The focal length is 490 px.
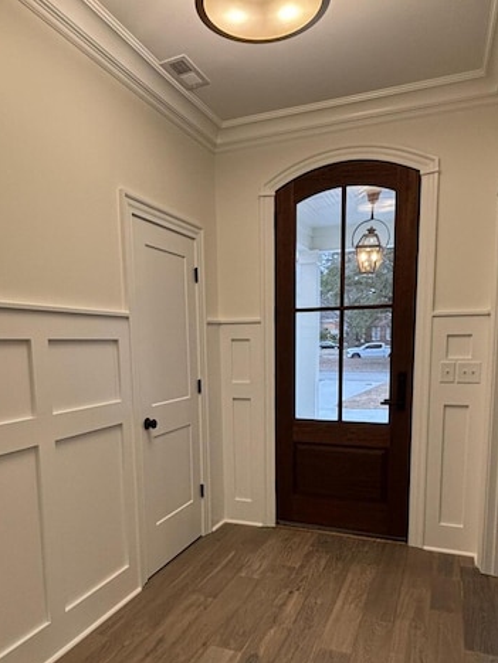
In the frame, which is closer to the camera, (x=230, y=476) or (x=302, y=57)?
(x=302, y=57)

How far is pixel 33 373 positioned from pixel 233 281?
1796 mm

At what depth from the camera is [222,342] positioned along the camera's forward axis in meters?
3.51

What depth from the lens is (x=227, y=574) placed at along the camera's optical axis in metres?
2.63

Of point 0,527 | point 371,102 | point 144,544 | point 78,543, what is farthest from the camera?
point 371,102

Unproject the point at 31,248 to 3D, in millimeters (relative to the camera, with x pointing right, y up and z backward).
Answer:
(-851, 299, -1983)

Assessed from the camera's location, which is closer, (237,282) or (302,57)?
(302,57)

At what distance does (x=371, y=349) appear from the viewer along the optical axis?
3.17 m

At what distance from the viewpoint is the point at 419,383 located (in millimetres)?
3011

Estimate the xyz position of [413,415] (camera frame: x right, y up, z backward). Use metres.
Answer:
(1.00, -0.55, -3.02)

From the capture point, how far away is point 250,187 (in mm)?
3489

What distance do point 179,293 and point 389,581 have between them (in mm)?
2047

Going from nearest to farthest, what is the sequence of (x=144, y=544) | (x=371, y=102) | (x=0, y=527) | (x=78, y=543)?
(x=0, y=527) < (x=78, y=543) < (x=144, y=544) < (x=371, y=102)

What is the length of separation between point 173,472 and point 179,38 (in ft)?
7.31

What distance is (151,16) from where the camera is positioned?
237cm

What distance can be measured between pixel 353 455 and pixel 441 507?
2.02ft

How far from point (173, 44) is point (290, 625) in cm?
278

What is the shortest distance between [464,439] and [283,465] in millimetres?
1171

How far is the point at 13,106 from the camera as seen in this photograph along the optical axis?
77.8 inches

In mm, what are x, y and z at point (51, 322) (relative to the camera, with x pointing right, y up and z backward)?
(-812, 16, -2036)

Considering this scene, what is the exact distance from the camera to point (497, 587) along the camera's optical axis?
2479 millimetres

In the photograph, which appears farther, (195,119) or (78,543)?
(195,119)

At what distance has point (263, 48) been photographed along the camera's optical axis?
8.59 feet
